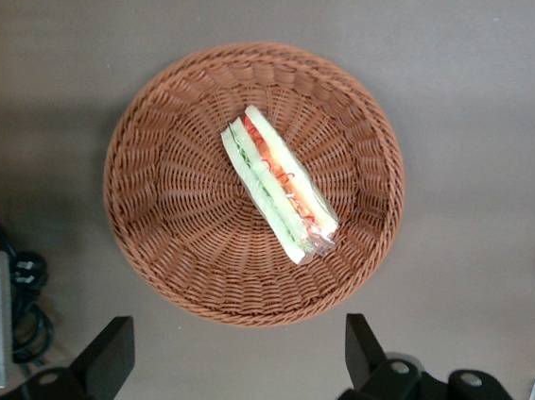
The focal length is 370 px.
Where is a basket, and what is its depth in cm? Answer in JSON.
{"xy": [189, 229], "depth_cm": 41.0}
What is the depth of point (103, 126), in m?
0.385
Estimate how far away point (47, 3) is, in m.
0.350
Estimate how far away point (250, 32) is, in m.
0.369
